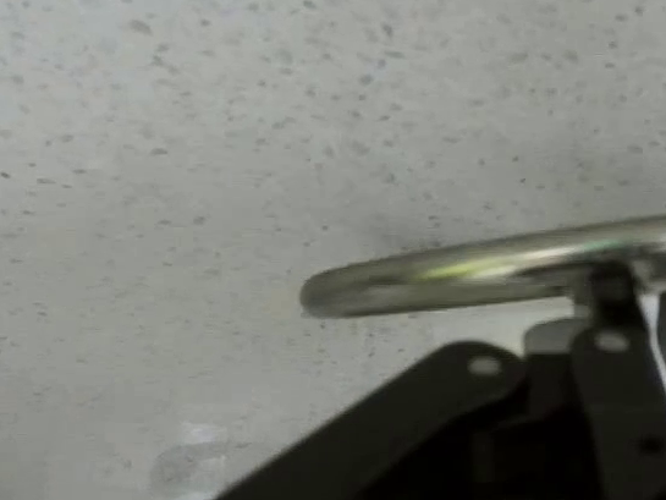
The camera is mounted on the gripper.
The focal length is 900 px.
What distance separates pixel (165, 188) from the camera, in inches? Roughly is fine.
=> 10 inches.
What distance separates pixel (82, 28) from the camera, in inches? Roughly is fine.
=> 7 inches.
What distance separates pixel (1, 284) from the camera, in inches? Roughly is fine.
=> 12 inches.
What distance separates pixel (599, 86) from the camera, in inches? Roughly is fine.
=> 8 inches.
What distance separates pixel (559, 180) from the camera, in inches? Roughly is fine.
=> 9 inches.
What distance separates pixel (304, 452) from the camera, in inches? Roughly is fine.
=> 4 inches.
